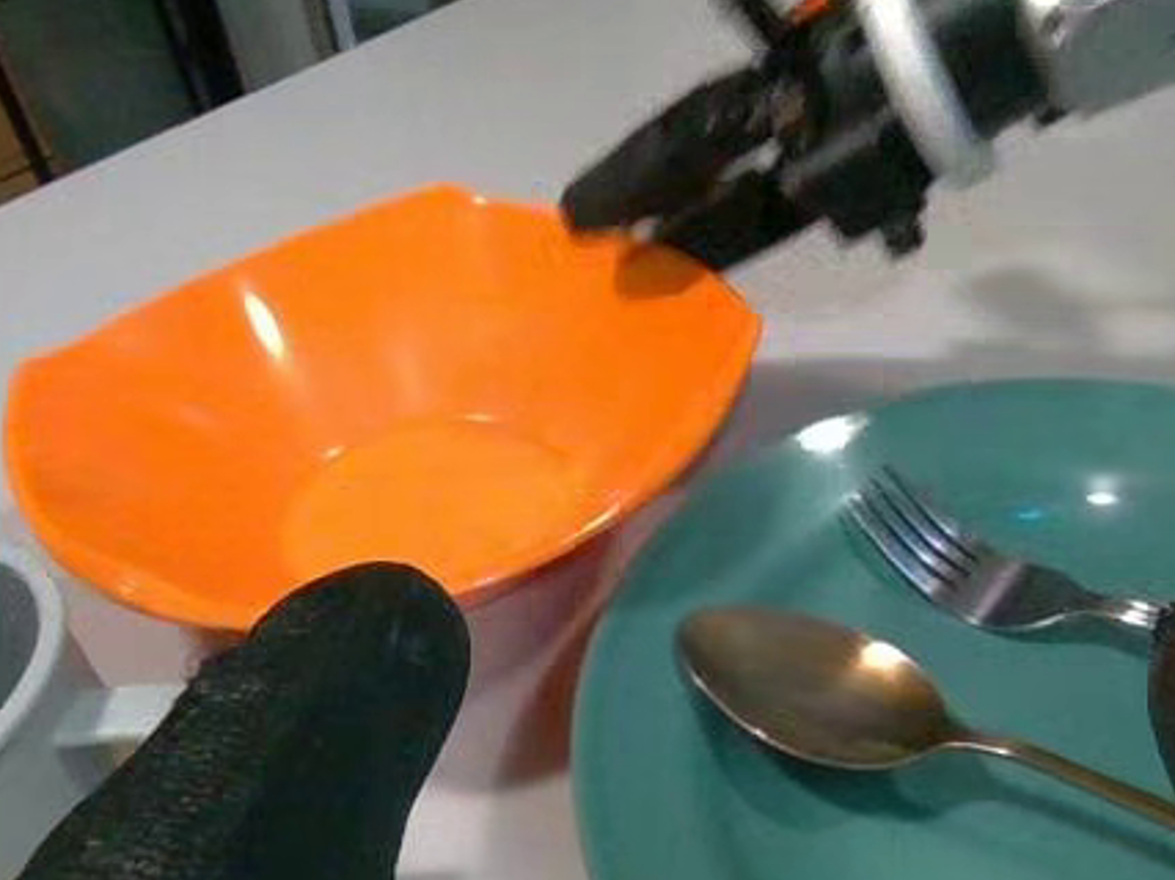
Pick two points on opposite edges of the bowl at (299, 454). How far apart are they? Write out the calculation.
True size ≈ 17.1 cm
Opposite edges: (60, 559), (713, 275)
Size in the image = sqrt((713 - 60)^2 + (559 - 275)^2) = 712 px
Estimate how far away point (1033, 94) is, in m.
0.26
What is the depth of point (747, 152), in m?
0.28
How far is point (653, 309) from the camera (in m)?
0.32
